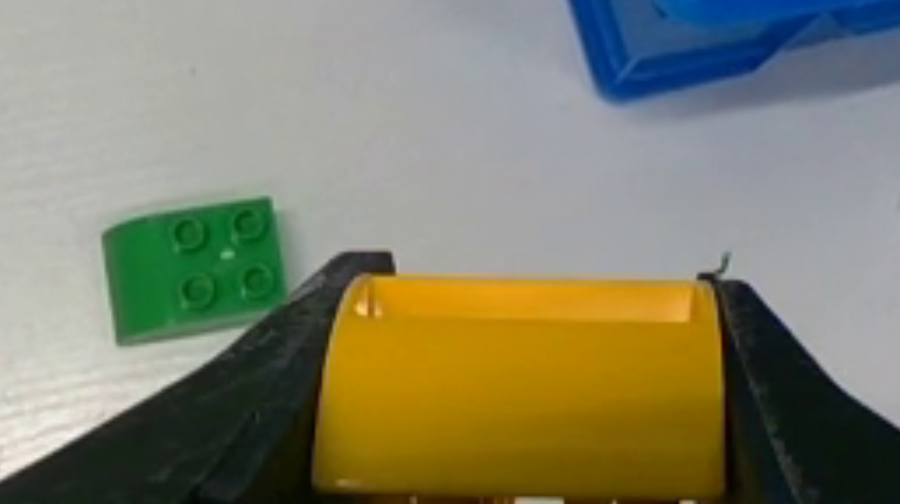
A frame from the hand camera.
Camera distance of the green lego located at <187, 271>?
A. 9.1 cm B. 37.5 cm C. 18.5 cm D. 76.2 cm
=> B. 37.5 cm
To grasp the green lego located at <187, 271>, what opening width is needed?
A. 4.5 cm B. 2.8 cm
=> A. 4.5 cm
